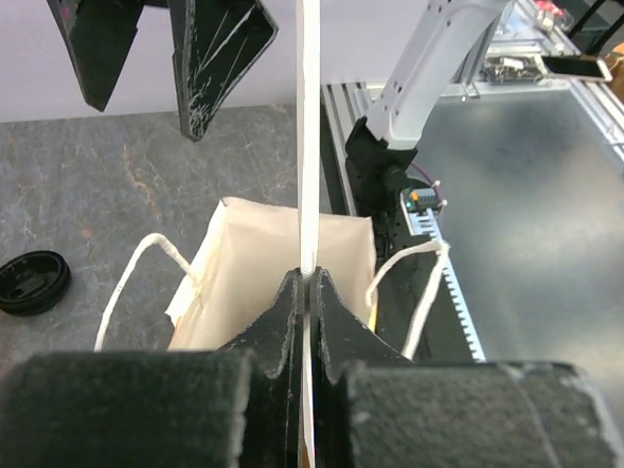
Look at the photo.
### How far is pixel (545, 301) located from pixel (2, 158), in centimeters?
87.7 cm or so.

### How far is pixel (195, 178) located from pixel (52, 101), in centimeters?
33.8 cm or so.

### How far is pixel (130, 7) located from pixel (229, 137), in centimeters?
46.4 cm or so.

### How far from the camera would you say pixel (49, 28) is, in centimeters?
Its depth is about 65.9 cm.

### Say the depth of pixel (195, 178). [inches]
It's about 26.6 in away.

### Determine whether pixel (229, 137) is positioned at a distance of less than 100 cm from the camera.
yes

